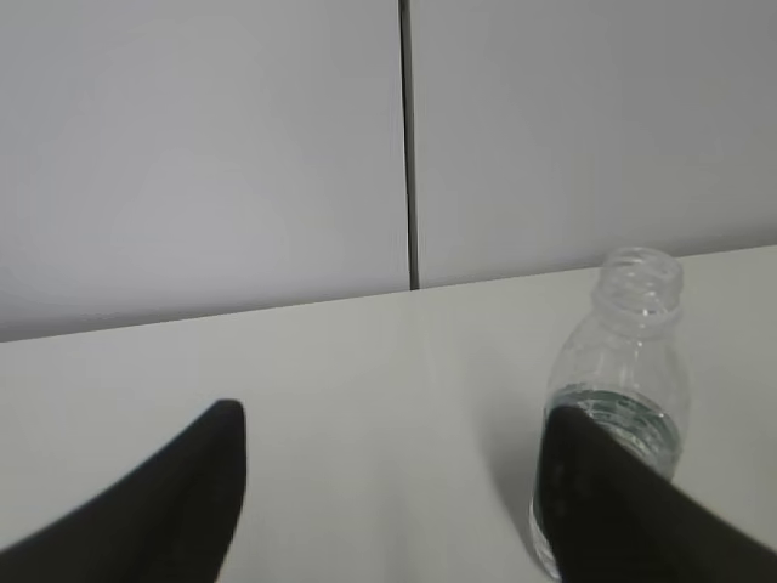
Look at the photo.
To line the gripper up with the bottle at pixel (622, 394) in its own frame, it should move 3.7 in to the right and 2.5 in down.
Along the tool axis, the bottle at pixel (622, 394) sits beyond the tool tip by 4.4 in.
